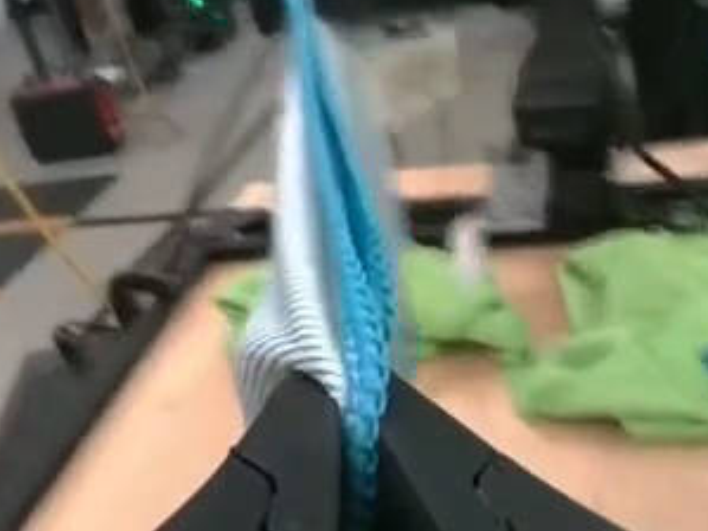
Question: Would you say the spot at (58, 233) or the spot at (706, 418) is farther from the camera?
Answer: spot at (58, 233)

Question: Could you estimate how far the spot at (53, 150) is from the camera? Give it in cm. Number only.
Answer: 384.3

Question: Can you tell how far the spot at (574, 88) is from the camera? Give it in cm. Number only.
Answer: 61.8

